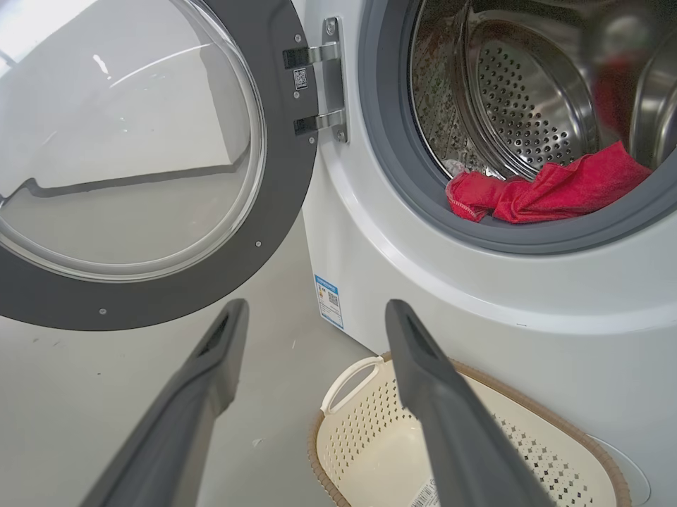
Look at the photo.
Q1. Which one is closer up, pixel x=625, y=287 or pixel x=301, y=407?
A1. Going with pixel x=625, y=287.

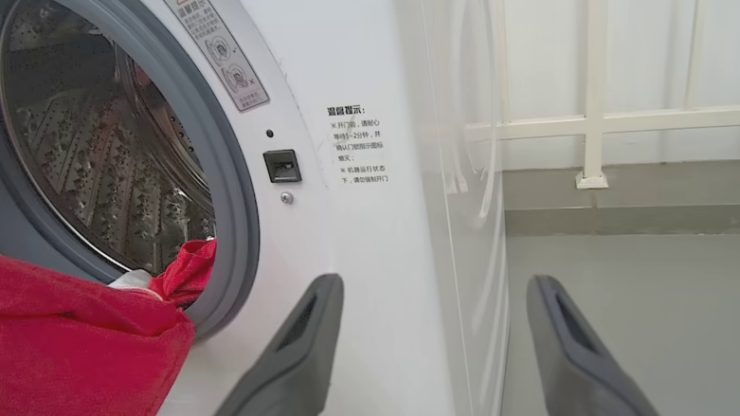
Q2. Which one is closer up, pixel x=315, y=46 or pixel x=605, y=75?
A2. Going with pixel x=315, y=46.

